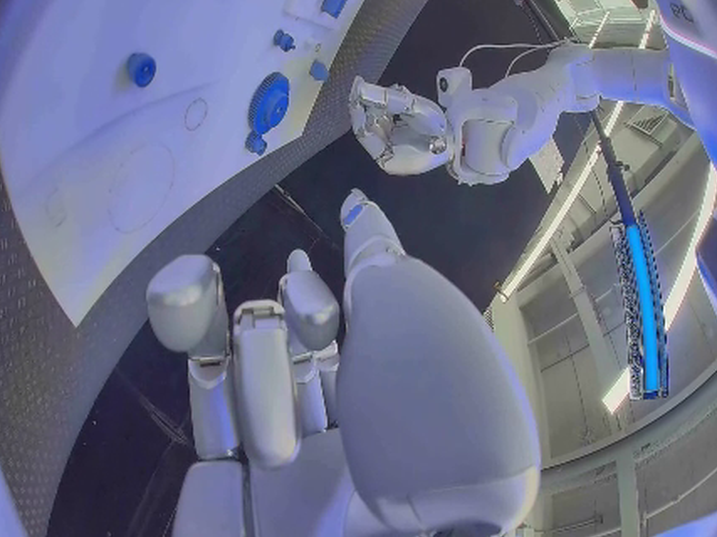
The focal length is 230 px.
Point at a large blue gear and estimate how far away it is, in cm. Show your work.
Position in the image: (269, 103)
Edges: (255, 132), (283, 76)
Span in the image = sqrt((283 - 255)^2 + (132 - 76)^2) = 63 px
Physical span: about 5.8 cm
Depth = focal length * physical span / span in the image = 230 * 5.8 / 63 = 21.2 cm
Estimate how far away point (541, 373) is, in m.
2.301
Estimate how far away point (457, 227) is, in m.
1.080
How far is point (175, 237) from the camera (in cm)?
19.1
